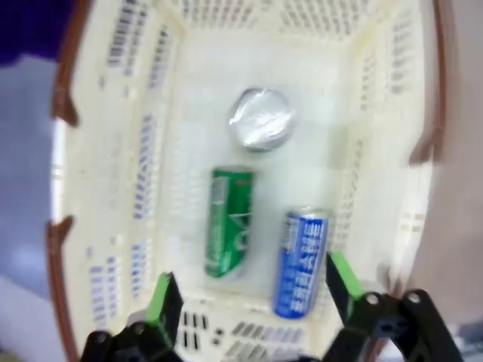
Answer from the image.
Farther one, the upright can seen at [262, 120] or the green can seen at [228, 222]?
green can
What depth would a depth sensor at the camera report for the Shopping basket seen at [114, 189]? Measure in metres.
0.243
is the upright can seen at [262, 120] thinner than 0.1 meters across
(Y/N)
Y
